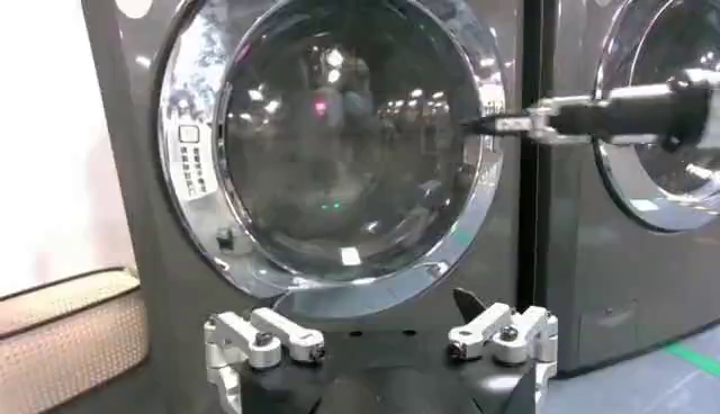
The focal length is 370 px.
**Find the depth of the surface at [57, 127]. In millimeters, please. Number only.**
1207

**So how far away from us is the surface at [190, 287] in this picture? In millimeters, please. Number only.**
557

**Which is farther out, the surface at [423, 200] or the surface at [106, 223]?**
surface at [106, 223]

